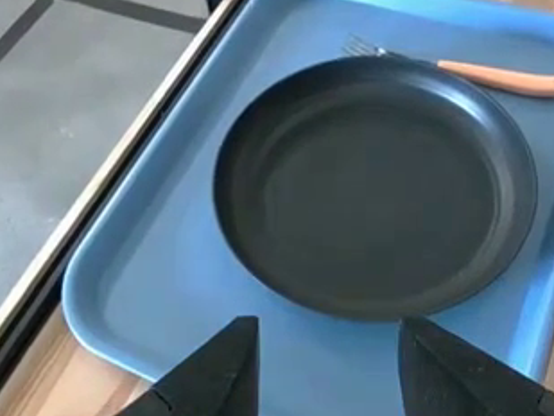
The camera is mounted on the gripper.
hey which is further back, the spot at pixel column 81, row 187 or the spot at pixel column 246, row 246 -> the spot at pixel column 81, row 187
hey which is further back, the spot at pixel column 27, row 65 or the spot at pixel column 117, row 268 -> the spot at pixel column 27, row 65
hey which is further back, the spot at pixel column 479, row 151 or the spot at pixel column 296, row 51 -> the spot at pixel column 296, row 51
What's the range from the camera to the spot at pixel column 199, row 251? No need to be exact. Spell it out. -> four hundred eighty-five millimetres
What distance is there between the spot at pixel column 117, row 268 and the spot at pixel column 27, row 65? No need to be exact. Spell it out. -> one thousand seven hundred fifty-two millimetres
